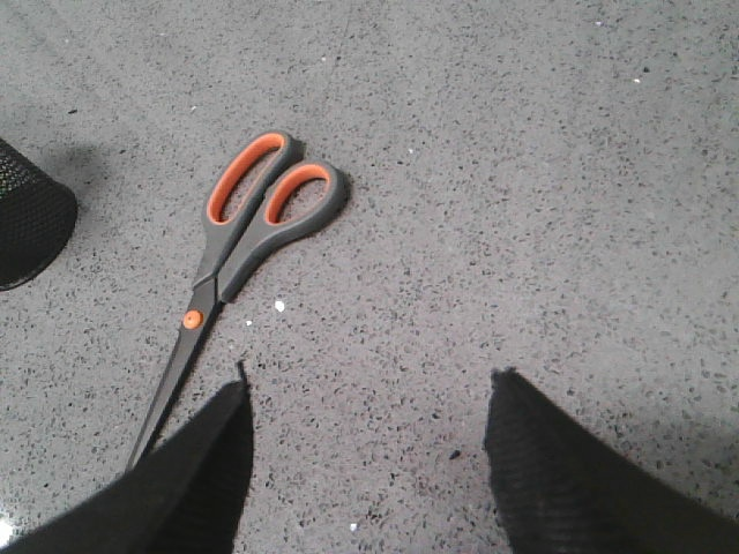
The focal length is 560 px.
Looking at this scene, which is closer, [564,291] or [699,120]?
[564,291]

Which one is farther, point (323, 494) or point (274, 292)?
point (274, 292)

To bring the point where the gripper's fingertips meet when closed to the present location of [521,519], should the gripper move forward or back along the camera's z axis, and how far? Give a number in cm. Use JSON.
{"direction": "back", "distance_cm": 1.9}

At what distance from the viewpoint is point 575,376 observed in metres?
0.23

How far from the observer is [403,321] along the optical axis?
0.26 meters

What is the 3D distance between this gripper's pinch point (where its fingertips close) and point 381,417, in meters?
0.13

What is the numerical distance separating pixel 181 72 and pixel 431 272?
0.25m

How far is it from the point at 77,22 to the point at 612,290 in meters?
0.47

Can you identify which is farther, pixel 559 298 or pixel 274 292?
pixel 274 292

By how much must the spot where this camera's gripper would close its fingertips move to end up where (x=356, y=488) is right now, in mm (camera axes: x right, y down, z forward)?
(-8, 61, 117)

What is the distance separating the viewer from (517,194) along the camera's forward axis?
11.01 inches

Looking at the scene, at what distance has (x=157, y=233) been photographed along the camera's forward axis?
33.6cm

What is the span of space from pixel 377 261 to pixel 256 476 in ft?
0.37

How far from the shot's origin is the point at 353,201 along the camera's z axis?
30.7 cm

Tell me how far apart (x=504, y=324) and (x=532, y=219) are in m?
0.06

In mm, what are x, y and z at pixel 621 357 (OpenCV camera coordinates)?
(100, 37, 230)

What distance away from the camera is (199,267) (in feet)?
1.00

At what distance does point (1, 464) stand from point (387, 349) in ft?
0.68

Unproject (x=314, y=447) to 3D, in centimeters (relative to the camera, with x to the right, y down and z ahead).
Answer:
(-2.6, 8.0, 24.8)

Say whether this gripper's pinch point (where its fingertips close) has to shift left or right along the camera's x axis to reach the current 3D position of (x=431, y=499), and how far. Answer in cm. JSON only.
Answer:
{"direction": "right", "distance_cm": 2.2}

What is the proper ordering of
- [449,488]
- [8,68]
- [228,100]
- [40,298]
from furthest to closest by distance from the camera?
[8,68]
[228,100]
[40,298]
[449,488]

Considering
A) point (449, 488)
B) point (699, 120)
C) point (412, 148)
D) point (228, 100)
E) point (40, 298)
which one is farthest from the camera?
point (228, 100)

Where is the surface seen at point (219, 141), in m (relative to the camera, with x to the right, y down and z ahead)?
(-0.098, -0.078, 0.360)

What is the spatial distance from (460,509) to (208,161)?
249 mm

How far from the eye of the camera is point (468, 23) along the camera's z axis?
0.35 m

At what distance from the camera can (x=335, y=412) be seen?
253mm

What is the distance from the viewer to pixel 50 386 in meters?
0.30
